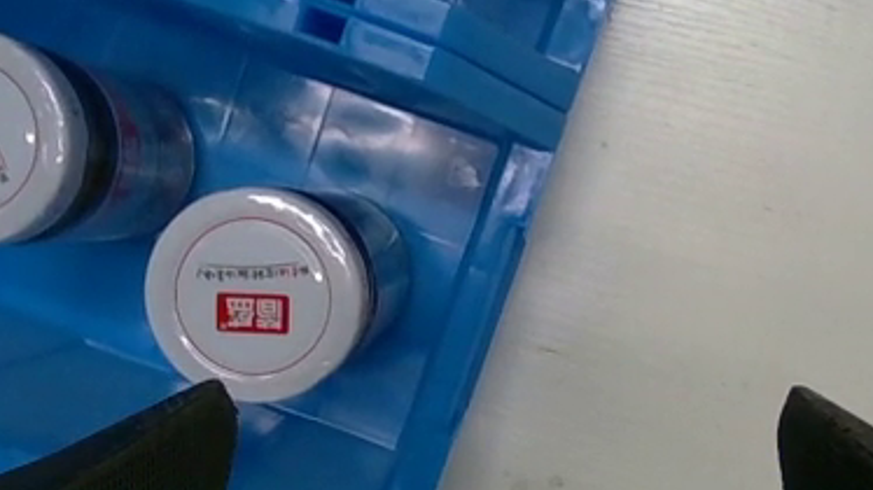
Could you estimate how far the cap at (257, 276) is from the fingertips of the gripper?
About 13 cm
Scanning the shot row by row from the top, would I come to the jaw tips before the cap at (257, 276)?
No
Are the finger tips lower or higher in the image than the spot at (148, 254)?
Lower
